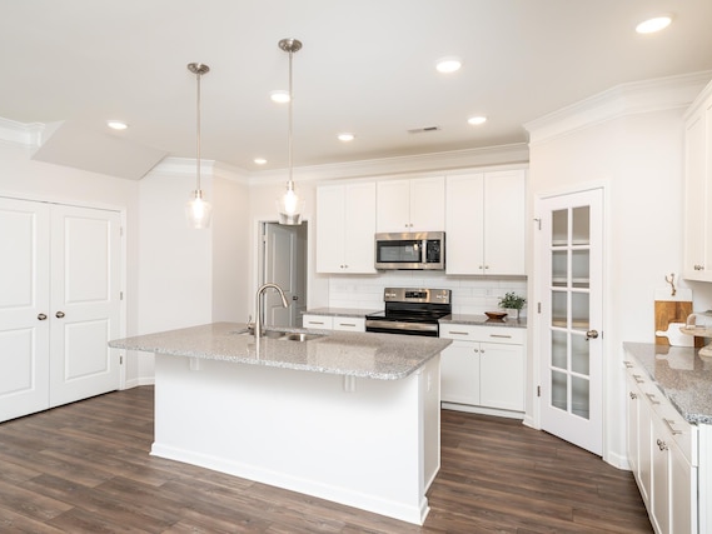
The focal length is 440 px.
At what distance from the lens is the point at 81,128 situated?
391 cm

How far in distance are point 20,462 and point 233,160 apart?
3.49m

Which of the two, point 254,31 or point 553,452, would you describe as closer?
point 254,31

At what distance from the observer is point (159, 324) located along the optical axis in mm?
5117

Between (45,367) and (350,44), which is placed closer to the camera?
(350,44)

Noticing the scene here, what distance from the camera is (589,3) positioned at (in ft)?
6.94

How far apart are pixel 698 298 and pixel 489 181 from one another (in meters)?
1.95

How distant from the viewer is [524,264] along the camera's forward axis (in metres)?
4.20

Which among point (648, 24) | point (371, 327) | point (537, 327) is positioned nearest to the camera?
point (648, 24)

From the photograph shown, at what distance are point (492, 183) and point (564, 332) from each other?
1.57 metres

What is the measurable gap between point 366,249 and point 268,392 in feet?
7.97

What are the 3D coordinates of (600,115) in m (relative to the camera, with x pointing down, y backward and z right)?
(-1.10, -3.26, 1.77)

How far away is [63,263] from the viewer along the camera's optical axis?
170 inches

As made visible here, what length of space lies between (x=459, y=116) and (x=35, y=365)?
4479 mm

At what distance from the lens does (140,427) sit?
12.5 feet

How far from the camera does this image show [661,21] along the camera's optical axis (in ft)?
7.47

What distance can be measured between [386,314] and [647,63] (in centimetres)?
317

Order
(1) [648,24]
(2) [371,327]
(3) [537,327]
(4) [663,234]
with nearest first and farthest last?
1. (1) [648,24]
2. (4) [663,234]
3. (3) [537,327]
4. (2) [371,327]

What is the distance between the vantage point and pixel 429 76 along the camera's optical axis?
2.93 m

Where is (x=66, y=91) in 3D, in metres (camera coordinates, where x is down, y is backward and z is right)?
(-1.27, -3.16, -2.10)

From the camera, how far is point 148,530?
7.55 feet

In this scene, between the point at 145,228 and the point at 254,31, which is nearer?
the point at 254,31

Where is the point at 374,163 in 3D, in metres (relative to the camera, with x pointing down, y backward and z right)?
(-1.21, -5.16, 0.22)
